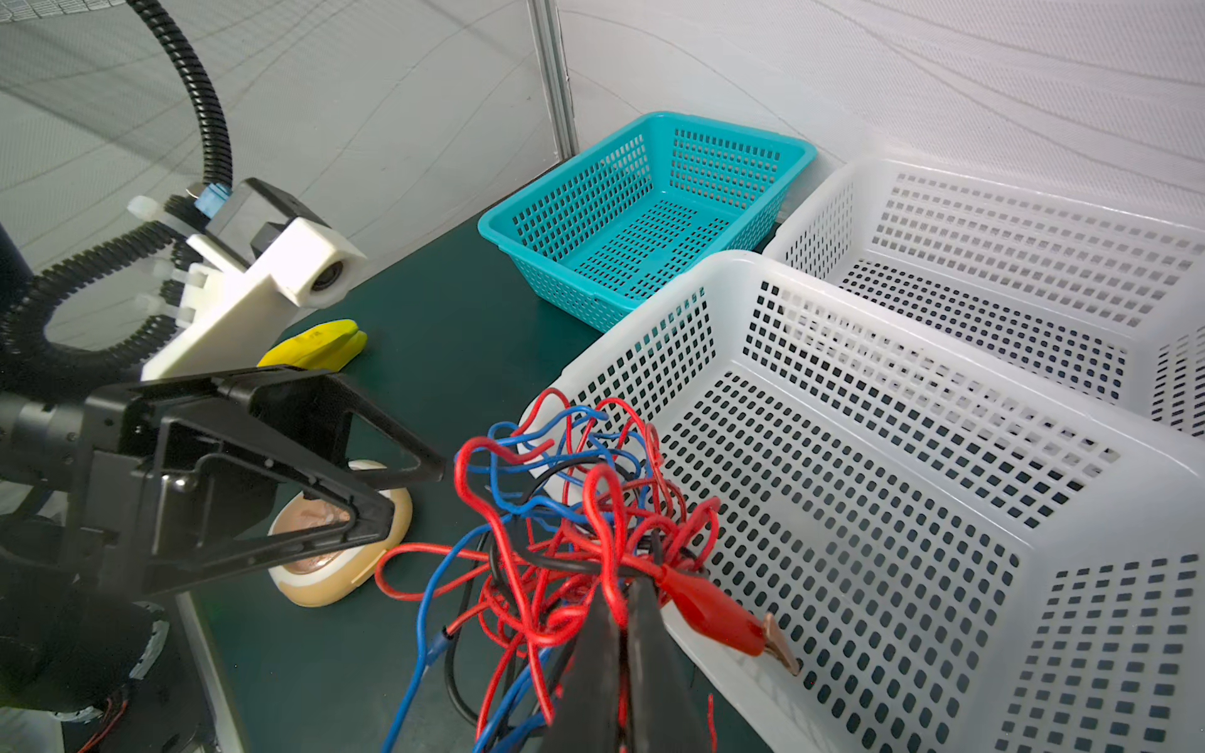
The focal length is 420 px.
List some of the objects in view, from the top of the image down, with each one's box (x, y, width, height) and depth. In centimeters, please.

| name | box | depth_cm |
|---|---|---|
| teal plastic basket | [478, 113, 338, 218] | 61.1 |
| white plastic basket | [765, 159, 440, 277] | 41.6 |
| white plastic basket | [555, 251, 650, 502] | 30.9 |

